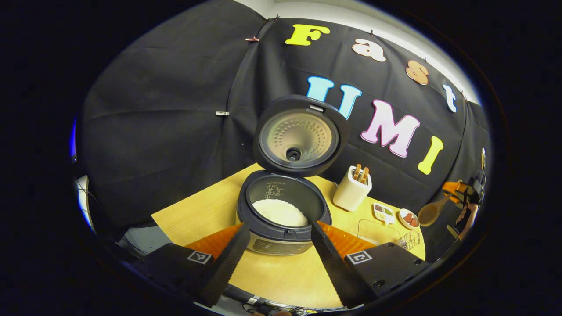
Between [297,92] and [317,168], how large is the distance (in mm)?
614

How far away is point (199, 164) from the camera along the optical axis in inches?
32.37

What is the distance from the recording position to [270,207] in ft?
1.296

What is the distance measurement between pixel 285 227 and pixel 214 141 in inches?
33.64

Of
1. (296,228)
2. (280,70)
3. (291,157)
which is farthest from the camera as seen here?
(280,70)

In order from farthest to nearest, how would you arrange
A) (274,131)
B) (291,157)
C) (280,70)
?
1. (280,70)
2. (291,157)
3. (274,131)

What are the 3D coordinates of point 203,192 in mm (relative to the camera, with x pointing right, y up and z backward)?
(-280, -135, -437)

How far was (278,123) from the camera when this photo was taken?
0.318 metres

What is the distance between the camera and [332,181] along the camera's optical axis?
764 mm

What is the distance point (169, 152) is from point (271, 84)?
771 mm

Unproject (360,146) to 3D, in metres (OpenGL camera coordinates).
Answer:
(0.454, 0.086, -0.715)

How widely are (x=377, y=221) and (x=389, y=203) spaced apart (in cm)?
35.1

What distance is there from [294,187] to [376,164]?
1.980ft

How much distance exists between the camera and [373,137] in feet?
2.207

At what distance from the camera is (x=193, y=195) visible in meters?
0.406

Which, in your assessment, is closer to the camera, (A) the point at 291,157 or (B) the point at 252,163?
(A) the point at 291,157

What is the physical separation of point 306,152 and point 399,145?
0.682 m

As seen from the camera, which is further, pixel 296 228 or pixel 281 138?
pixel 281 138

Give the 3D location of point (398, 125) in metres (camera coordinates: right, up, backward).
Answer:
(0.685, 0.231, -0.585)

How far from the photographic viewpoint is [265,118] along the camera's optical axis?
0.299 m

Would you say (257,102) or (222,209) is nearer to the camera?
(222,209)

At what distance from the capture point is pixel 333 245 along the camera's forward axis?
8.8cm

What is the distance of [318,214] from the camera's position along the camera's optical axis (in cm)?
32.1
